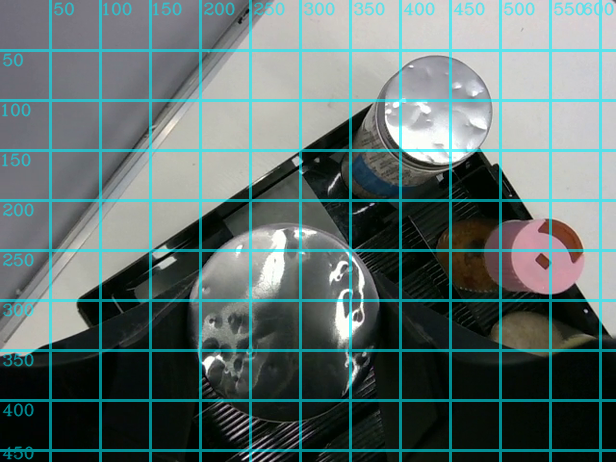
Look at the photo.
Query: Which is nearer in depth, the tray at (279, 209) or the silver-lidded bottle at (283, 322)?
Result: silver-lidded bottle
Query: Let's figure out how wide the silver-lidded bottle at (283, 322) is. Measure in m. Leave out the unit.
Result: 0.055
